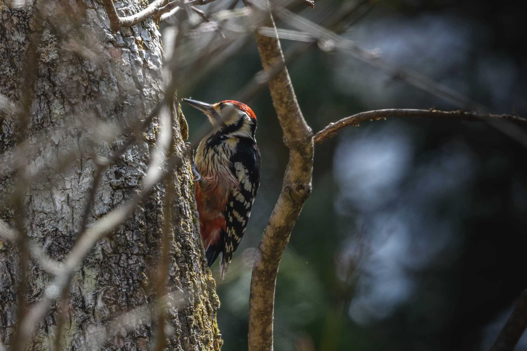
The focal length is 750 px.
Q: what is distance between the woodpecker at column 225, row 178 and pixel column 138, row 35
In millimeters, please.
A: approx. 294 mm
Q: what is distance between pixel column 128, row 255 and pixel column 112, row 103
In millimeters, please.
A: approx. 125 mm
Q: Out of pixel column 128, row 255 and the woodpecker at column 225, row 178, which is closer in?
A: pixel column 128, row 255
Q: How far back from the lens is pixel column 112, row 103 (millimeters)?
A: approx. 609 mm
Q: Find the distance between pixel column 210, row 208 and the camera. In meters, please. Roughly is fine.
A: approx. 0.89 m
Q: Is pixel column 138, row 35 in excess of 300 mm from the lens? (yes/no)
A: yes
